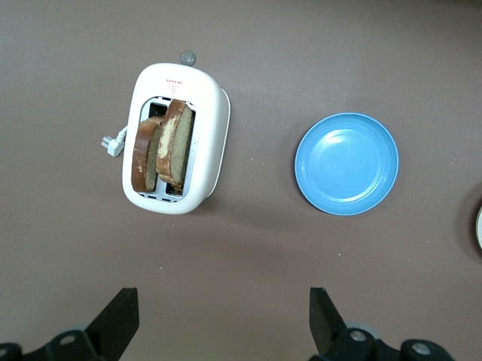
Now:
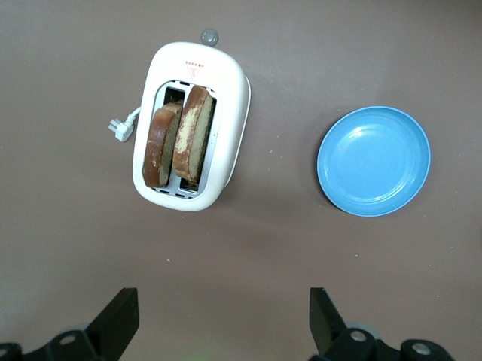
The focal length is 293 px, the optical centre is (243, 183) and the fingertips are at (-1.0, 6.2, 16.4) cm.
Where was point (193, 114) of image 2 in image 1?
[172, 123]
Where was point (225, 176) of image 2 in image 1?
[207, 180]
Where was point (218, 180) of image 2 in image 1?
[200, 184]
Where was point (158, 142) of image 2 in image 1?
[143, 150]
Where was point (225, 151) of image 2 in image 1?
[206, 157]
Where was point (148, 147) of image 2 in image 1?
[134, 154]
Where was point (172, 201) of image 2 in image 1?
[159, 205]
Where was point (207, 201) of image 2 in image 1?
[192, 203]
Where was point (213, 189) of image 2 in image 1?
[196, 193]
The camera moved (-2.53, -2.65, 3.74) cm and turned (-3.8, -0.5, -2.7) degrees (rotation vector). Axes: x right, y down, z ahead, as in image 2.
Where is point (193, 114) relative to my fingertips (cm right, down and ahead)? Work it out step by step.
Same point in image 1: (172, 123)
Lens distortion: small
Corrected for the turn = (172, 123) rotated by (3.8, 0.5, 2.7) degrees = (177, 99)
Parallax in x = 177 - 193 = -16 px
Pixels from centre = 177 - 243 = -66 px
Depth = (focal length · move right - pixels from centre · move ahead) / parallax = (293 · (-2.53) - (-66) · 3.74) / (-16) = (-741.29 - (-246.84)) / (-16) = -494.45 / (-16) = 30.9 cm
Right of the camera = (x - centre x) · depth / focal length = (193 - 243) · 30.9 / 293 = -5.3 cm
Down from the camera = (y - centre y) · depth / focal length = (114 - 183) · 30.9 / 293 = -7.3 cm
From the fingertips = (right, down, depth) - fingertips = (-5.3, -7.3, 30.9) - (-1.0, 6.2, 16.4) = (-4.3, -13.5, 14.5) cm
Is that point where the fingertips would close? no
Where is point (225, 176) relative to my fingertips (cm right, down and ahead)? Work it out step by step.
Same point in image 1: (207, 180)
Lens distortion: small
Corrected for the turn = (207, 180) rotated by (3.8, 0.5, 2.7) degrees = (210, 159)
Parallax in y = 159 - 176 = -17 px
Pixels from centre = 159 - 183 = -24 px
Depth = (focal length · move down - pixels from centre · move ahead) / parallax = (293 · (-2.65) - (-24) · 3.74) / (-17) = (-776.45 - (-89.76)) / (-17) = -686.69 / (-17) = 40.4 cm
Right of the camera = (x - centre x) · depth / focal length = (225 - 243) · 40.4 / 293 = -2.5 cm
Down from the camera = (y - centre y) · depth / focal length = (176 - 183) · 40.4 / 293 = -1.0 cm
From the fingertips = (right, down, depth) - fingertips = (-2.5, -1.0, 40.4) - (-1.0, 6.2, 16.4) = (-1.5, -7.2, 24.0) cm
Is that point where the fingertips would close? no
